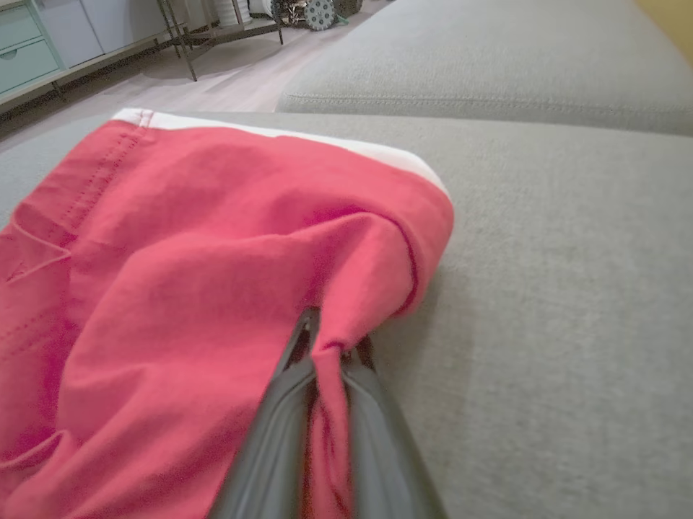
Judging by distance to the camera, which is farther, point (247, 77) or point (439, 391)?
point (247, 77)

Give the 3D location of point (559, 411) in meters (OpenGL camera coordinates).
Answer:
(0.066, -0.048, -0.111)

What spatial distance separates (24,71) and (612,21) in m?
2.26

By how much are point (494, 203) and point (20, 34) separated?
7.674ft

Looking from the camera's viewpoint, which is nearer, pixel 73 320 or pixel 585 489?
pixel 585 489

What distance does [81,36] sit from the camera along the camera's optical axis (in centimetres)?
182.4

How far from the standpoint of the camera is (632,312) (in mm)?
136

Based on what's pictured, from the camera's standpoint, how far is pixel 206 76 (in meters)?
1.94

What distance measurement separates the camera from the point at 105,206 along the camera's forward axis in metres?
0.14

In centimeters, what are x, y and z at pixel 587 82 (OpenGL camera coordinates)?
(26.9, 19.7, -42.1)

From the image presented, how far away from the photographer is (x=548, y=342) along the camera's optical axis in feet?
0.42

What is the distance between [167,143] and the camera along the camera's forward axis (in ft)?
0.48

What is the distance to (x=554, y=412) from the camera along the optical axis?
0.11m

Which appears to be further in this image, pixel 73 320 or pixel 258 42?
pixel 258 42

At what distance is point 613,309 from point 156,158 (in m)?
0.19

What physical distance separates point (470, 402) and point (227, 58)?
8.308ft

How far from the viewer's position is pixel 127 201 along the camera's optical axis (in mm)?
130

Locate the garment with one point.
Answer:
[166, 288]
